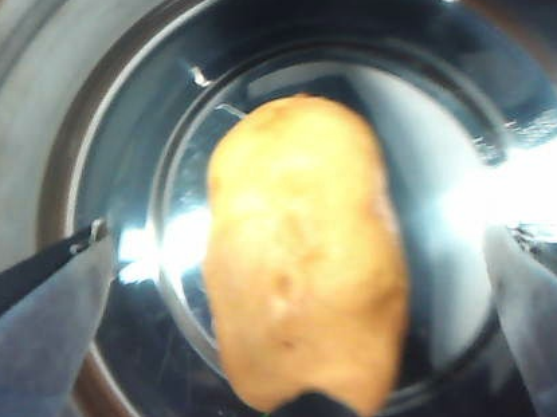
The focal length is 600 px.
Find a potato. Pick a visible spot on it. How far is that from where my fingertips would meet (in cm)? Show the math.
Where the fingertips would meet: at (302, 238), depth ≈ 13.4 cm
Potato: at (305, 317), depth ≈ 9.9 cm
Ahead = object depth - fingertip depth = 9.9 - 13.4 = -3.5 cm
Right of the fingertips ≈ 0.0 cm
Down from the fingertips ≈ 0.6 cm
Total distance = √(ahead² + right² + down²) = √((-3.5)² + 0.0² + 0.6²) = 3.6 cm
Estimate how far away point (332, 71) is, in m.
0.247
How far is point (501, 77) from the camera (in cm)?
22.2
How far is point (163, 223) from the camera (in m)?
0.227
